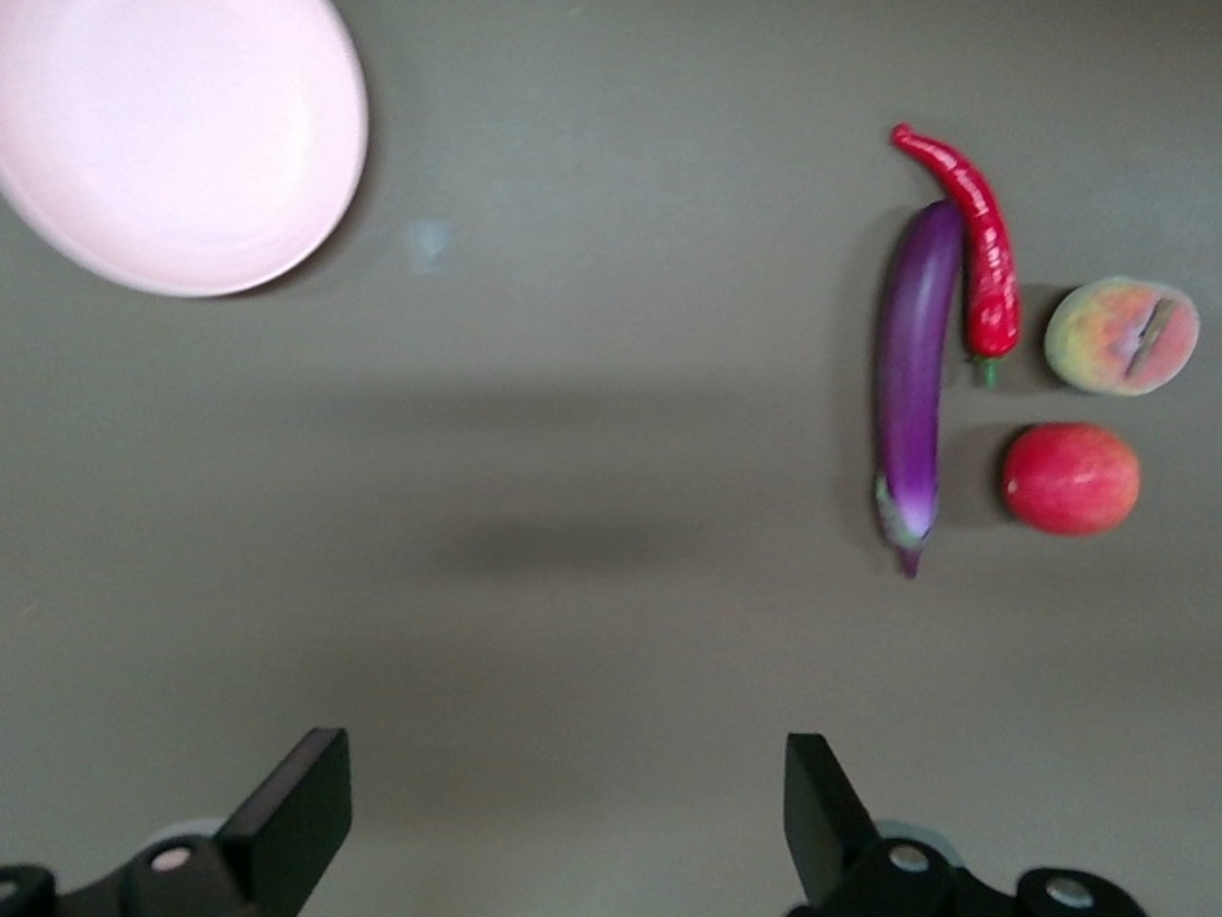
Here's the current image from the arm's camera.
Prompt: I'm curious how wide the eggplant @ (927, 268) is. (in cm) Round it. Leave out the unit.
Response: 4

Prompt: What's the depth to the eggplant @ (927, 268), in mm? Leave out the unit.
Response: 452

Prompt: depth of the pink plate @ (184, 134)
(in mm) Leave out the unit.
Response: 416

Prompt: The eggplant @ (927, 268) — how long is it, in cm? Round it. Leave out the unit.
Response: 23

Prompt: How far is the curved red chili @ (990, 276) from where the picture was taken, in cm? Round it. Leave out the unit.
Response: 47

